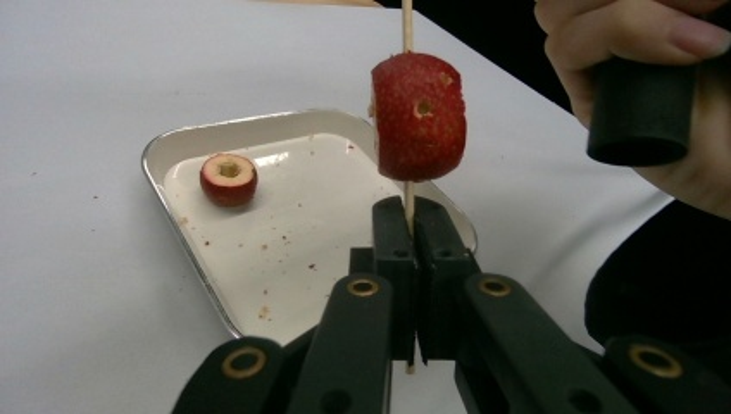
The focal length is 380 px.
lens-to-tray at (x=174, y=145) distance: 21.0 cm
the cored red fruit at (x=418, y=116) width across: 2.1 cm
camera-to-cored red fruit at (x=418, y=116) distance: 8.2 cm
